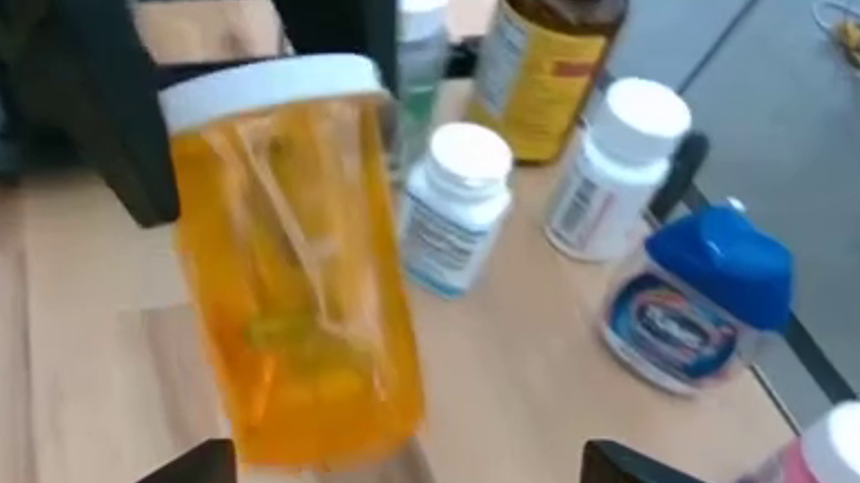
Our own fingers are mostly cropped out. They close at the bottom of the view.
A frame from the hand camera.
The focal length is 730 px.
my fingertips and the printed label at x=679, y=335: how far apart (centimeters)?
28.2 cm.
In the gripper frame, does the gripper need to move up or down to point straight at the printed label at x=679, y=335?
Down.
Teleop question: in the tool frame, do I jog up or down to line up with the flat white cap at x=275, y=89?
Up.
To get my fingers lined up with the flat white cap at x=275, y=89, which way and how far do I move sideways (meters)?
0.022 m to the left.
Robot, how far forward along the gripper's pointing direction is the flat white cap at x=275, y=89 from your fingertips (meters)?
0.028 m.
